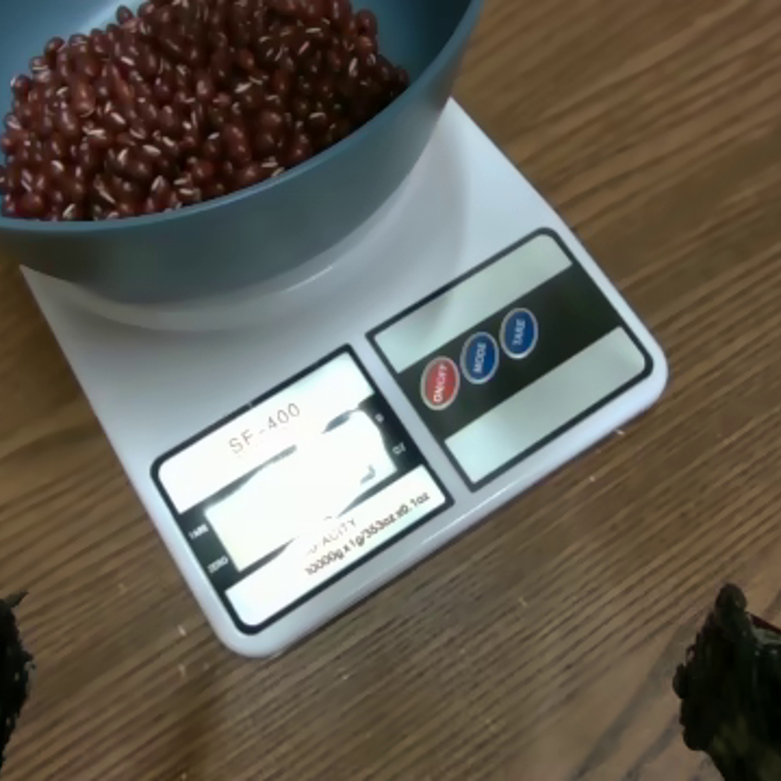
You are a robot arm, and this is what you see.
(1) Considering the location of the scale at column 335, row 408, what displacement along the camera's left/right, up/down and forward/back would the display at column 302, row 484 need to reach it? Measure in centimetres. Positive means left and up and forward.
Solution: [-0.9, 2.1, 0.6]
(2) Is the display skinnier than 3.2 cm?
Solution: No.
